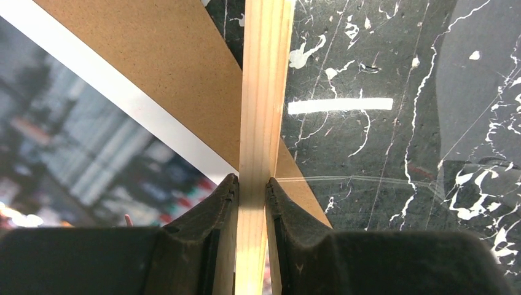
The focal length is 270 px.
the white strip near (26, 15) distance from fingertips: 13.2 centimeters.
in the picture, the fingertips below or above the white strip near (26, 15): Below.
